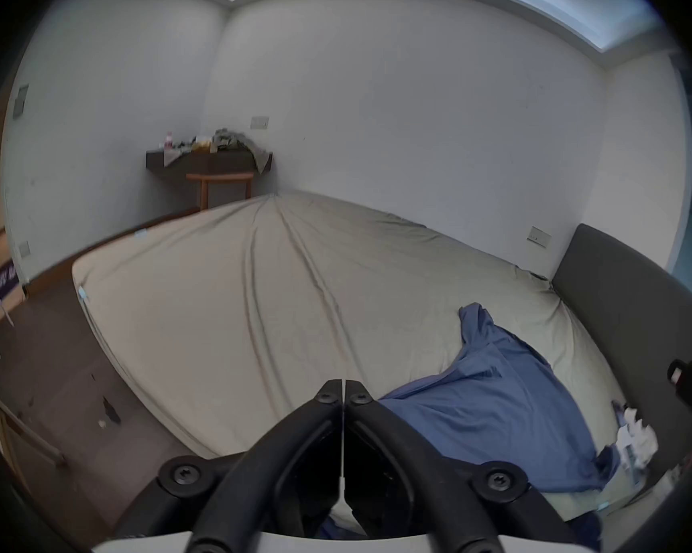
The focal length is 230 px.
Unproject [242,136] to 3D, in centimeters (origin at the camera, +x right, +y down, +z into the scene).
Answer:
(-79.0, -107.8, 142.5)

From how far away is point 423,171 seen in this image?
4.285 ft

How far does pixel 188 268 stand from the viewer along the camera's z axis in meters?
0.507

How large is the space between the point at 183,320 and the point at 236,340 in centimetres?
12.4

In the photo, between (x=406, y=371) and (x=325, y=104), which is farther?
(x=325, y=104)

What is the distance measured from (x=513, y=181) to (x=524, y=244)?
43.4 cm

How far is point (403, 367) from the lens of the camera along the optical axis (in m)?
0.403

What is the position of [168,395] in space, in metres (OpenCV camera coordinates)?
(-0.262, 0.174, 0.239)

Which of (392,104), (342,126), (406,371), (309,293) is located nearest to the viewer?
(406,371)

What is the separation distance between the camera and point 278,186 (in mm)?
1669

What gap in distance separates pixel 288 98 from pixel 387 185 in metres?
1.016

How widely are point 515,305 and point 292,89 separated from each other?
192.9 cm

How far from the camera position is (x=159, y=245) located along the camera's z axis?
560mm

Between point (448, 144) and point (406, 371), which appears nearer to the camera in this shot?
point (406, 371)

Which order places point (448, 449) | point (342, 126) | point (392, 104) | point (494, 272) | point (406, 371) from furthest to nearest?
1. point (342, 126)
2. point (392, 104)
3. point (494, 272)
4. point (406, 371)
5. point (448, 449)

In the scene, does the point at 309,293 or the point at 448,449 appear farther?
the point at 309,293

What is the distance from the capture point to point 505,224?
49.23 inches

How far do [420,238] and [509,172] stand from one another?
784 millimetres

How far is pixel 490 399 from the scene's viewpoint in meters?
0.355

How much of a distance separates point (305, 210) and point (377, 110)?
2.786ft

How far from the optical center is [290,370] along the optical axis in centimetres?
34.7

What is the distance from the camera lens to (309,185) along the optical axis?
62.70 inches

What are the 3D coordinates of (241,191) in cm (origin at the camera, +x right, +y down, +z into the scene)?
(-73.8, -60.8, 143.8)
